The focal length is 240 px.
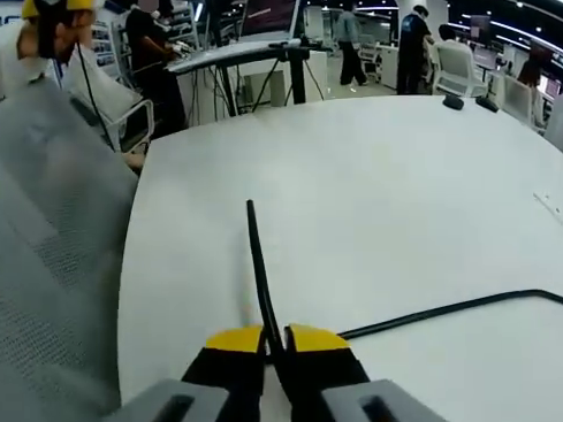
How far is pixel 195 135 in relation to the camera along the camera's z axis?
0.427m

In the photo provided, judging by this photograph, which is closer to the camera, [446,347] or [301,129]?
[446,347]

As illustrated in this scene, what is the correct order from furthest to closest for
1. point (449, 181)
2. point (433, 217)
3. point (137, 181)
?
point (137, 181) → point (449, 181) → point (433, 217)

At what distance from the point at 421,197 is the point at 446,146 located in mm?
181

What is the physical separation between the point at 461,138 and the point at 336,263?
39.6cm

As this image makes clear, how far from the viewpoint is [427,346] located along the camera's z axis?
12.5 centimetres

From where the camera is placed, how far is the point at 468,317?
13.3 centimetres

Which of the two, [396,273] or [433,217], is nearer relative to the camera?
[396,273]

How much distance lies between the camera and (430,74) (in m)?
2.585

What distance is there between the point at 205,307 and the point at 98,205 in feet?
0.661

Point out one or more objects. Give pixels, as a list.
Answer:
- black cable (261,269)

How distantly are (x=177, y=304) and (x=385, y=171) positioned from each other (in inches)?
10.64

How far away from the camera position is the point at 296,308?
0.162 metres

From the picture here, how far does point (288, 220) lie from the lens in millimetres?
232

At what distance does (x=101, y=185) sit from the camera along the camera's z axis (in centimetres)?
25.7

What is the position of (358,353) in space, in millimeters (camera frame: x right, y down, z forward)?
(50, 92, 132)

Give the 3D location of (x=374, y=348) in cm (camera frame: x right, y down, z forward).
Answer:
(6.1, 9.0, 13.2)

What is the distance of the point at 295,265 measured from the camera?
19.2 cm
